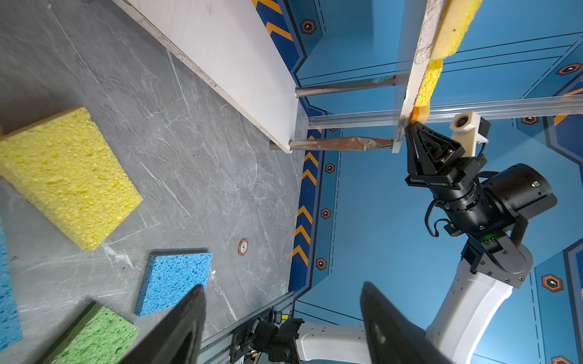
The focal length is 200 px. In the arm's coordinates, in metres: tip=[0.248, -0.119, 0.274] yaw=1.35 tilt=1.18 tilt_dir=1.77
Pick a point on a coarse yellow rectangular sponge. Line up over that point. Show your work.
Coarse yellow rectangular sponge: pixel (59, 163)
Where the gripper would land: (36, 225)
Offset right in the image ≈ 0.008 m
Offset up in the image ≈ 0.057 m
Image right, in the arm's axes = (cos(yaw), sin(yaw)) = (cos(1.35), sin(1.35)) = (0.219, 0.976)
Image up, in the arm's axes = (-sin(yaw), cos(yaw)) = (-0.976, 0.219)
Move = offset right × image right + offset up × image up = 0.008 × (0.219, 0.976) + 0.057 × (-0.976, 0.219) = (-0.054, 0.020) m
Target = tip + move = (0.248, -0.119) + (-0.054, 0.020) = (0.194, -0.099) m
Length of the move = √((-0.054)² + 0.020²) = 0.058 m
Lined up already (within 0.02 m)? 0.058 ≥ 0.02, so no
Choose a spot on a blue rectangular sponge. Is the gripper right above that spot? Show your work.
Blue rectangular sponge: pixel (175, 271)
Where the gripper would land: (36, 225)
Offset right in the image ≈ 0.136 m
Offset up in the image ≈ -0.104 m
Image right, in the arm's axes = (cos(yaw), sin(yaw)) = (cos(1.35), sin(1.35)) = (0.219, 0.976)
Image up, in the arm's axes = (-sin(yaw), cos(yaw)) = (-0.976, 0.219)
Move = offset right × image right + offset up × image up = 0.136 × (0.219, 0.976) + (-0.104) × (-0.976, 0.219) = (0.131, 0.110) m
Target = tip + move = (0.248, -0.119) + (0.131, 0.110) = (0.379, -0.009) m
Length of the move = √(0.131² + 0.110²) = 0.171 m
Lined up (within 0.02 m)? 0.171 ≥ 0.02, so no
